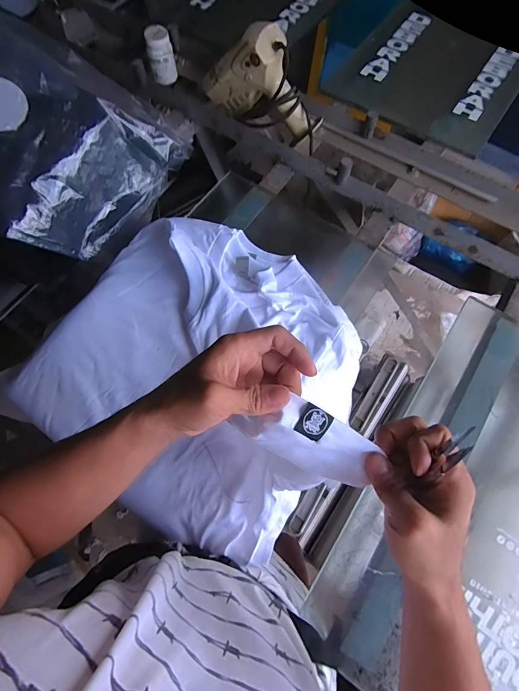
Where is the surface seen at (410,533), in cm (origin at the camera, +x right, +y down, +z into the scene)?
(10.2, 12.7, 23.1)

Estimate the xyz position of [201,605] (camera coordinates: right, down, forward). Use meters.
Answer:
(-0.057, 0.256, 0.338)

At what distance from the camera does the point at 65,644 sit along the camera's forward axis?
0.198 meters

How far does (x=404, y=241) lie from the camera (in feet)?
4.846

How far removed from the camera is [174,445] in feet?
1.687

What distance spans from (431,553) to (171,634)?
0.673 ft

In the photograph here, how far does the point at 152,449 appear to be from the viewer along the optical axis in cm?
30.6

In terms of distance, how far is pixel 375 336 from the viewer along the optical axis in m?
1.152

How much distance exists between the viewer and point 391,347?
1244 millimetres

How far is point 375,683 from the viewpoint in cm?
43.4

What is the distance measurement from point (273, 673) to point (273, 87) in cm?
91.7

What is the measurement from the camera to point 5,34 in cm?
65.2

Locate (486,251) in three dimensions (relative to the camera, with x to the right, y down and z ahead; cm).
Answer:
(43.4, -17.9, 65.5)

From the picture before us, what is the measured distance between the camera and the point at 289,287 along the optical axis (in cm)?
60.3

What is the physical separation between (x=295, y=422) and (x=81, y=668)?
0.190 meters

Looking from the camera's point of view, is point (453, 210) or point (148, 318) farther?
point (453, 210)

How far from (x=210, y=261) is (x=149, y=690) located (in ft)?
1.781

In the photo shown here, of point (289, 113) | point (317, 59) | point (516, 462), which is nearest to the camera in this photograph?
point (289, 113)

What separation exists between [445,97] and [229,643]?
3.723ft

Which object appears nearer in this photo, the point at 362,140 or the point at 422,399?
the point at 362,140

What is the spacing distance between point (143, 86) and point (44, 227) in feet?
1.713

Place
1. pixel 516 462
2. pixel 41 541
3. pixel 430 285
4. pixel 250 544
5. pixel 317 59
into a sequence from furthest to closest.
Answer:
pixel 317 59, pixel 430 285, pixel 516 462, pixel 250 544, pixel 41 541

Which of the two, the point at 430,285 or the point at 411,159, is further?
the point at 430,285
